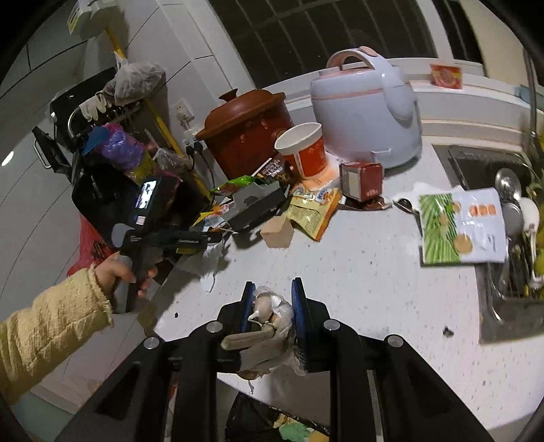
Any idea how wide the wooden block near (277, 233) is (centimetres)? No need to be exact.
5 centimetres.
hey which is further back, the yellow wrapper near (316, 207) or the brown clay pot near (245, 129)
The brown clay pot.
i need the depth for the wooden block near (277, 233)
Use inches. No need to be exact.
12 inches.
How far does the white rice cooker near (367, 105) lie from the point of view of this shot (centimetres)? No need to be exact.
25 centimetres.
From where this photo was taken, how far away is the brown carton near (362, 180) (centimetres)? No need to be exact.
28 centimetres.
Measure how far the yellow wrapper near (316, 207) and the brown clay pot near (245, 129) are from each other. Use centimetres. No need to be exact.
22 centimetres.
